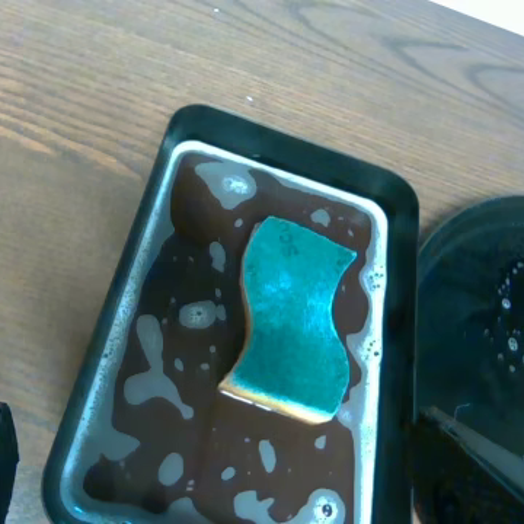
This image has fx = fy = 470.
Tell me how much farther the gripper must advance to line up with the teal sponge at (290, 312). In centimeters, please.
17.3 centimeters.
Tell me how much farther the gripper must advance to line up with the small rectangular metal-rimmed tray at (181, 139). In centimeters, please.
27.4 centimeters.
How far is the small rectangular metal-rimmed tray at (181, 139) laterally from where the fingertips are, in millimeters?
Estimate: 24 millimeters to the left.
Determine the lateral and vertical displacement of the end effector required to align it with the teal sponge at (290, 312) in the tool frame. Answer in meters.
It's 0.046 meters to the right and 0.080 meters down.
